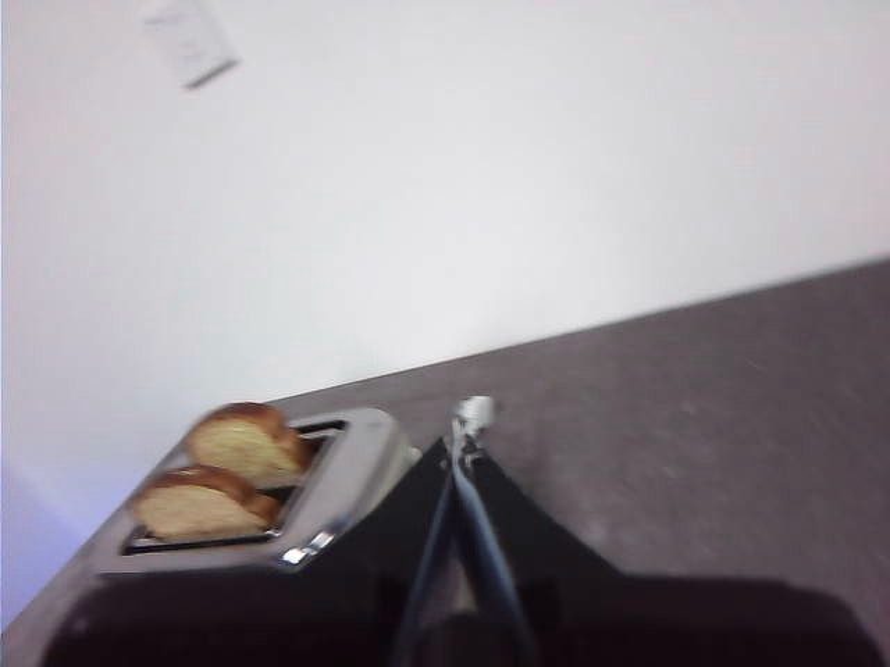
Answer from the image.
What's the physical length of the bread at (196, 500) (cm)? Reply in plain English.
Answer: Roughly 9.7cm.
